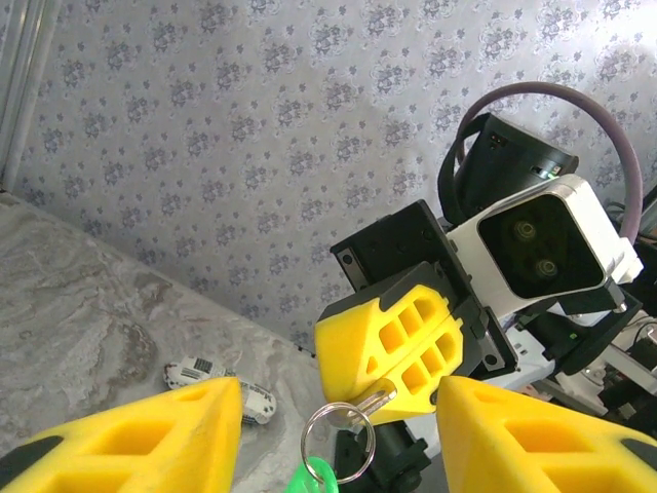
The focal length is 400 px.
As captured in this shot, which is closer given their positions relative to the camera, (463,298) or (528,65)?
(463,298)

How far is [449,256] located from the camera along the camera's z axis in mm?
188

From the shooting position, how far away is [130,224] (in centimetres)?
77.4

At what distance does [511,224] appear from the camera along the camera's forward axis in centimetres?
17.3

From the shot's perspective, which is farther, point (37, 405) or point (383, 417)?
point (37, 405)

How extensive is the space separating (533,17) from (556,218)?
60.8cm

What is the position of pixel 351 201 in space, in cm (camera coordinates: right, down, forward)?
(3.3, -8.2, 73.3)

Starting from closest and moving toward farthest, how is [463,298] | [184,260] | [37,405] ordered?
1. [463,298]
2. [37,405]
3. [184,260]

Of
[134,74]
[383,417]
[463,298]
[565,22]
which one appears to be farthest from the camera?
[134,74]

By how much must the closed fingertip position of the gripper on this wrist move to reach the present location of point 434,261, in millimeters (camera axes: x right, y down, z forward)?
(47, -28, 101)

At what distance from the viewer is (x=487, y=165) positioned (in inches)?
9.46

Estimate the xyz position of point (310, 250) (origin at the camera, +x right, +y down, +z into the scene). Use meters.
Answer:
(-0.044, 0.006, 0.772)

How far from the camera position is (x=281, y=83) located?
0.664m

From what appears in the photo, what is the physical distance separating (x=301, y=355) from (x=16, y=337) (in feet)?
1.409

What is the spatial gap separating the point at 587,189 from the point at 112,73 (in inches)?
29.42

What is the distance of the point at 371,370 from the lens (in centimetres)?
14.7

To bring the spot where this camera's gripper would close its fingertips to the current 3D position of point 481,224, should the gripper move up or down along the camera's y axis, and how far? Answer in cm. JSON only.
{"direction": "up", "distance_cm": 4.5}

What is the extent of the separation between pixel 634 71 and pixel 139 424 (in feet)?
2.683

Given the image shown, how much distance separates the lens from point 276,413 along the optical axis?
60.6cm

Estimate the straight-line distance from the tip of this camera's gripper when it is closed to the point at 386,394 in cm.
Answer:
5.5

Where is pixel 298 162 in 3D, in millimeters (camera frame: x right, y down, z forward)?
(-62, -149, 712)

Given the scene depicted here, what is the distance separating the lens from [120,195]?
75.3 cm

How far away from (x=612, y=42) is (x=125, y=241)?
2.989 feet

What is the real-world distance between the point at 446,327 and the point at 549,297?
48mm

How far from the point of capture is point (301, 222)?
75.2 cm

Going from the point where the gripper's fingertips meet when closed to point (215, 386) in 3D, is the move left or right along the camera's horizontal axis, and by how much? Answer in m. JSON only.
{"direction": "left", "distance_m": 0.026}
